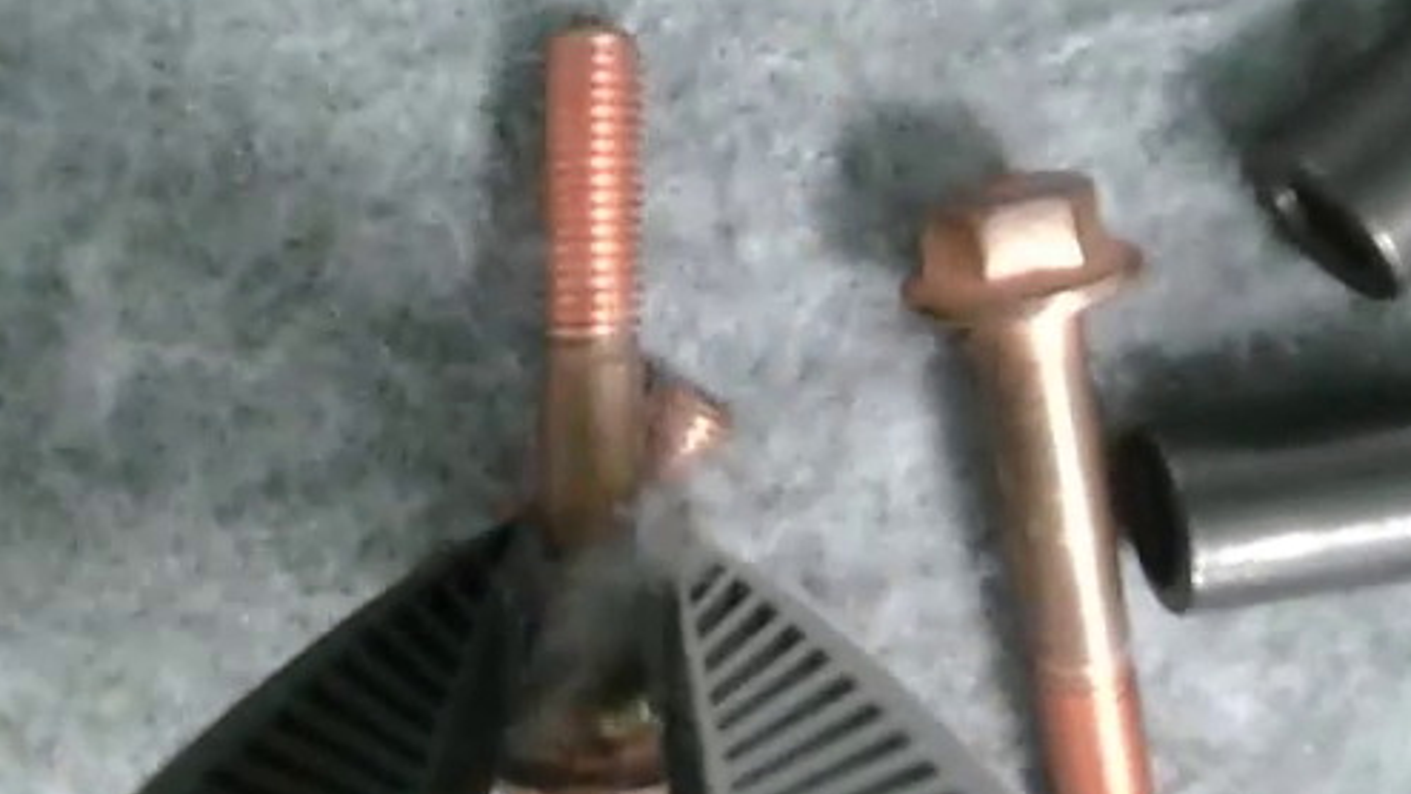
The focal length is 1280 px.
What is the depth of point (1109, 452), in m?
0.13
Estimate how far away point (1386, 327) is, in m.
0.12
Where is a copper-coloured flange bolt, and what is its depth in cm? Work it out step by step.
Pixel: (592, 421)
Endpoints: (590, 536), (599, 27)
Apparent size = sqrt((599 - 590)^2 + (536 - 27)^2) = 509 px
Real size ≈ 4.5 cm
Distance from the camera = focal length * real size / apparent size = 1280 * 4.5 / 509 = 11.3 cm
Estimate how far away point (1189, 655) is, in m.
0.13
